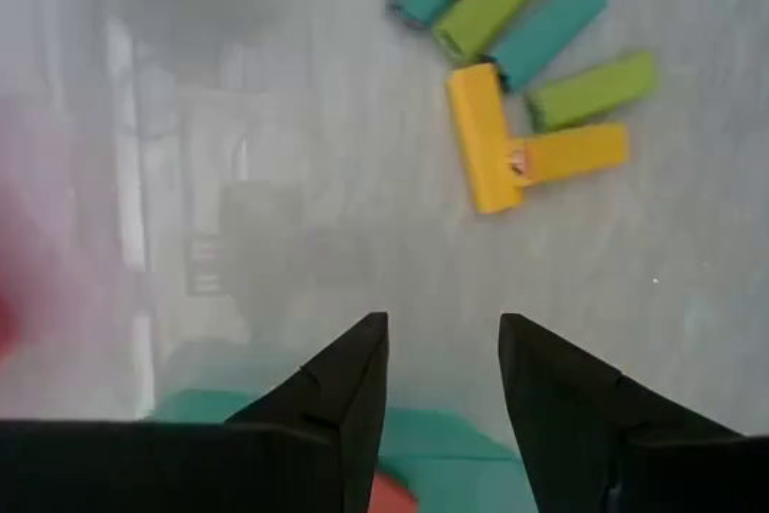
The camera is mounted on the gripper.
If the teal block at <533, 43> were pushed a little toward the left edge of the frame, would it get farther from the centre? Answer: no
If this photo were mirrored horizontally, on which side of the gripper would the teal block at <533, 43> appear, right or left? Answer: left
